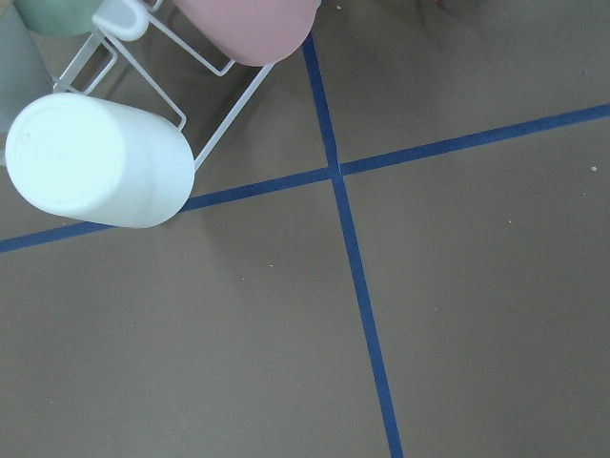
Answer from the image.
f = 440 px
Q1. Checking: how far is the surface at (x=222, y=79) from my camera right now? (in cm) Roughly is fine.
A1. 36

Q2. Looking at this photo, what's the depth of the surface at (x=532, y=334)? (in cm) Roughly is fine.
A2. 35

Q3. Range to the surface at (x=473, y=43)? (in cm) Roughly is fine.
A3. 35

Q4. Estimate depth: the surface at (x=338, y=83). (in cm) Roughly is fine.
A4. 35

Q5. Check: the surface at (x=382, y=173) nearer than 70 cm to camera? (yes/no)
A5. yes

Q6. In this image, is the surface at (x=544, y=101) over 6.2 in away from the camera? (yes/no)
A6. yes

